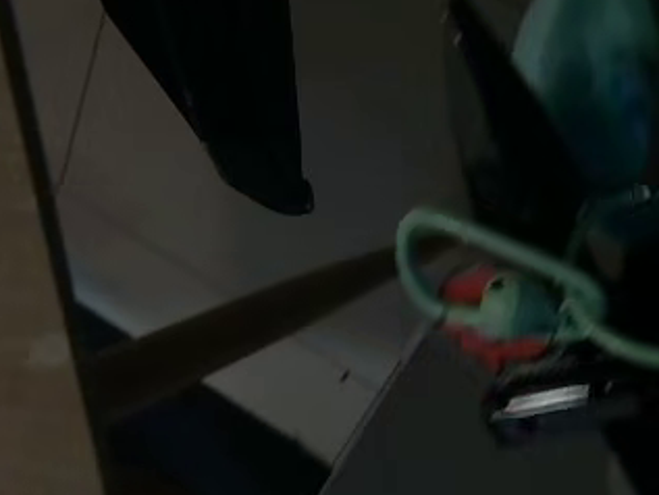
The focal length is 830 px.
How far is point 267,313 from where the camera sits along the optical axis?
0.711 m

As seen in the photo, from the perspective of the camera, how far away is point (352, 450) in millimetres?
702

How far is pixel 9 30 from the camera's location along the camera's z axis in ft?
0.942

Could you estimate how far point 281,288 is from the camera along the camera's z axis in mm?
752

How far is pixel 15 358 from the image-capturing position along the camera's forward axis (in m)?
0.356

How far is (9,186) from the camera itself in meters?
0.313
